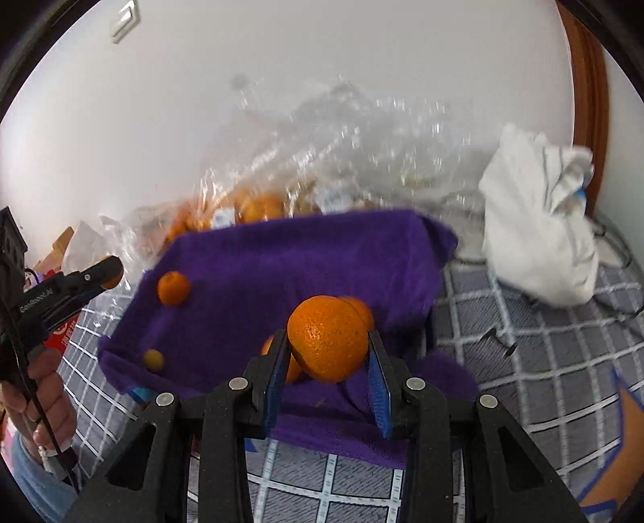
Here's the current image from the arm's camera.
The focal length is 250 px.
Query: I want the one farther from the camera, pixel (520, 336) or pixel (320, 366). Answer in JSON.
Result: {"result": "pixel (520, 336)"}
Query: between pixel (203, 97) and pixel (279, 361) which is further from camera
Answer in JSON.
Result: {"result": "pixel (203, 97)"}
Query: Between pixel (203, 97) and pixel (342, 179), how far is it, in inches? Answer in JSON.
Result: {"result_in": 11.7}
Query: How far does pixel (407, 177) sit from pixel (520, 336), in inches? Answer in JSON.
Result: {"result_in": 9.3}
